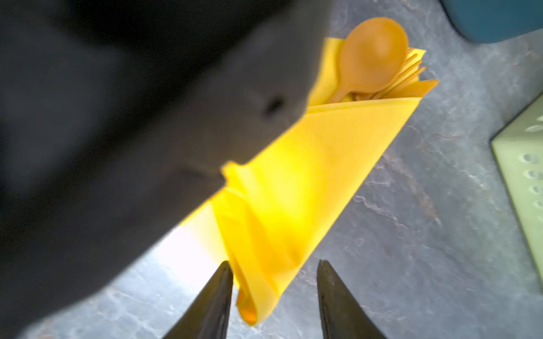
* **the yellow paper napkin at [293, 188] z-depth:** 119 millimetres
* **camera depth of the orange spoon at [373, 56]:** 123 millimetres
* **lens-to-point at [321, 179] distance:** 121 millimetres
* **the point at [451, 265] rearward offset from the point at [246, 185]:** 55 millimetres
